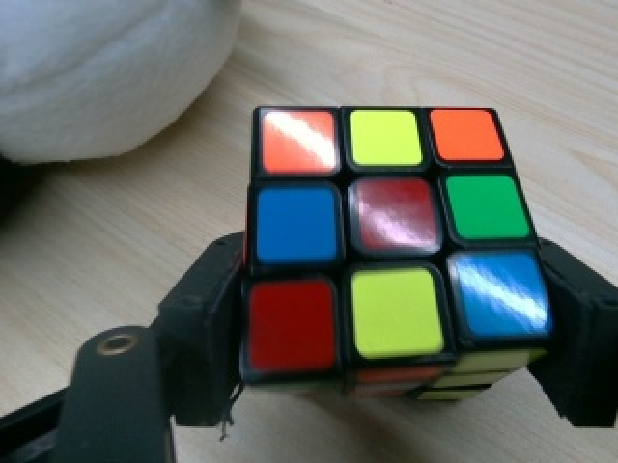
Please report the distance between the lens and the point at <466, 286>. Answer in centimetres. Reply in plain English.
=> 7.1 centimeters from the camera.
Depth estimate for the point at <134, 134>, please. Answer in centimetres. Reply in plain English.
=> I'd say 13.1 centimeters.
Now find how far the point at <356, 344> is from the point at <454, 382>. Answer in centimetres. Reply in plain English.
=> Somewhere around 2.8 centimeters.
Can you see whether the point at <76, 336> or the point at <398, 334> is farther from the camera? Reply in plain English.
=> The point at <76, 336> is farther.
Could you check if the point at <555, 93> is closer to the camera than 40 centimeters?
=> yes
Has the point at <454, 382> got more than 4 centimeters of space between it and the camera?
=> yes
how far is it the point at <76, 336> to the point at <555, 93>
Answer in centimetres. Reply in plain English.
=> Best guess: 20.1 centimeters.
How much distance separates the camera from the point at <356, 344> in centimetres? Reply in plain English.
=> It's roughly 6.7 centimeters from the lens.
